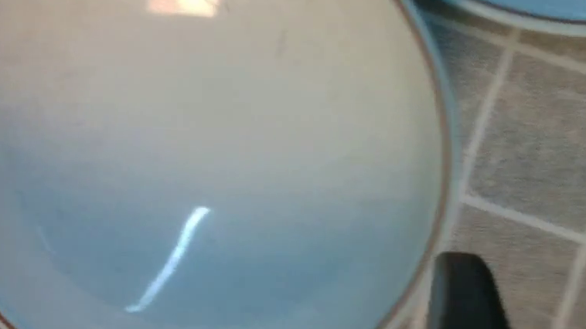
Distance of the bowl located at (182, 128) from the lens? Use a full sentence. Judging by eye, the bowl located at (182, 128) is 0.201 m from the camera.
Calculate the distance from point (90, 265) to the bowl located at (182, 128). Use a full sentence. As the crow flies, point (90, 265) to the bowl located at (182, 128) is 0.048 m.
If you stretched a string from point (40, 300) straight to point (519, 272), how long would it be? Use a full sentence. The distance separating point (40, 300) and point (519, 272) is roughly 0.138 m.
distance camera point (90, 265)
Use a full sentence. Point (90, 265) appears at a camera distance of 0.208 m.
